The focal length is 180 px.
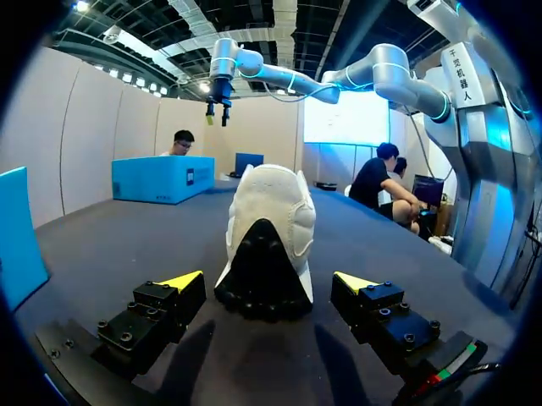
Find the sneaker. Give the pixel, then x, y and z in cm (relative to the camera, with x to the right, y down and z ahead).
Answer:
(269, 212), at (0.0, 0.4, 12.2)

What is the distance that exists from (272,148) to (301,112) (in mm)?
679

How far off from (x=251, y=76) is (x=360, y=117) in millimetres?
1493

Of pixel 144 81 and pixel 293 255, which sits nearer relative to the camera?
pixel 293 255

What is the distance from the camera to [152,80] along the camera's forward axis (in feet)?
12.16

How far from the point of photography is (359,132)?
5.332 feet

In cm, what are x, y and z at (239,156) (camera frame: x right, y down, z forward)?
(-31.4, -52.9, 179.3)

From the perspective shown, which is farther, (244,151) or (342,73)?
(244,151)

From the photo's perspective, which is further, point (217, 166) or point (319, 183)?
point (217, 166)

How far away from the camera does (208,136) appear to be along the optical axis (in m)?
2.54

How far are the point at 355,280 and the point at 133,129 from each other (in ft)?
8.47

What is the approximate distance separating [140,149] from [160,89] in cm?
424.1

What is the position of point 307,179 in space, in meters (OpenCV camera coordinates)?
(0.517, -0.367, 2.357)

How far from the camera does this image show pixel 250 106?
91.19 inches

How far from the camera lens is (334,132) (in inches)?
71.77

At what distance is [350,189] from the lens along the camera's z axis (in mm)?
1475

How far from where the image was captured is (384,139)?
56.73 inches

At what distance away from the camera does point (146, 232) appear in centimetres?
26.9
